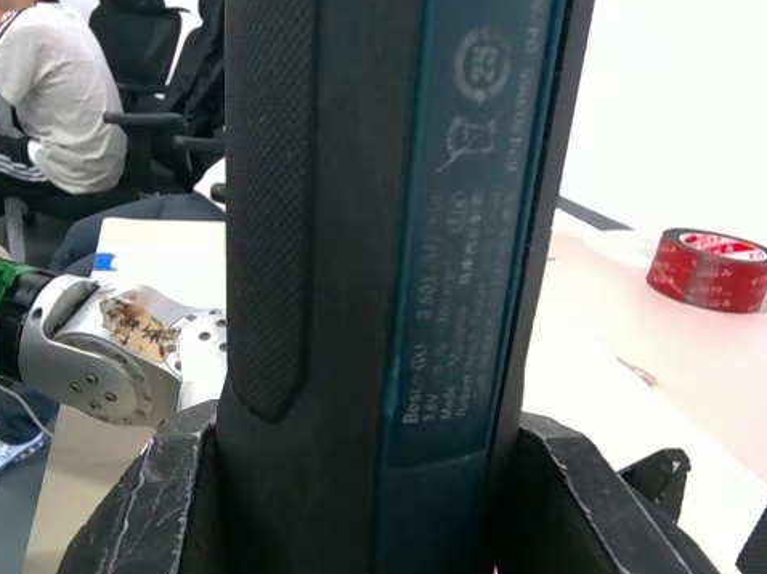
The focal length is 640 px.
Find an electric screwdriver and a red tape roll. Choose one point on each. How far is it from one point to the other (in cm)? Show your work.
Electric screwdriver: at (395, 98), depth ≈ 5.5 cm
Red tape roll: at (705, 270), depth ≈ 58.9 cm
Difference in the image plane ≈ 35.8 cm
Depth difference = 58.9 - 5.5 = 53.4 cm
Distance = sqrt(difference in the image plane^2 + depth difference^2) = sqrt(35.8^2 + 53.4^2) = 64.3 cm
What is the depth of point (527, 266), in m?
0.06
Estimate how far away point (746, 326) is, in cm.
56.7
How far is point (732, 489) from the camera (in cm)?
34.4
